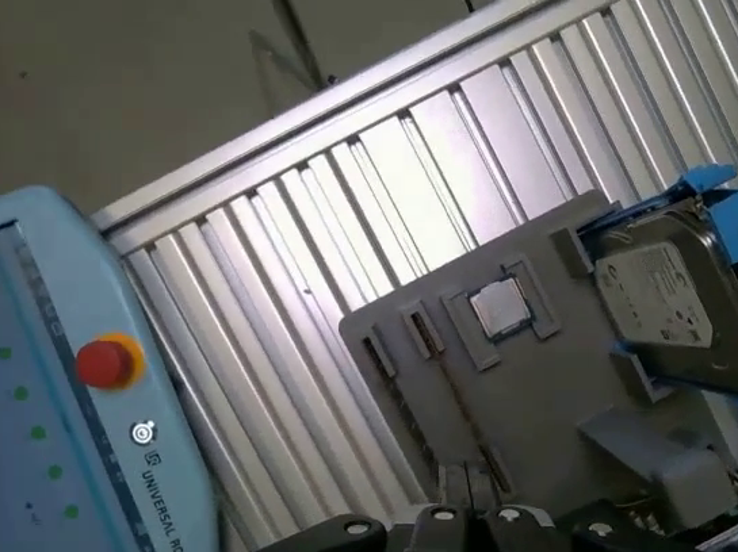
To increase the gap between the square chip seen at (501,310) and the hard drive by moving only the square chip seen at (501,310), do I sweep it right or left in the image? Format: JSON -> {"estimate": "left"}
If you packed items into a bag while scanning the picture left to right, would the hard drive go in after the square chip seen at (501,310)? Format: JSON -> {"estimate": "yes"}
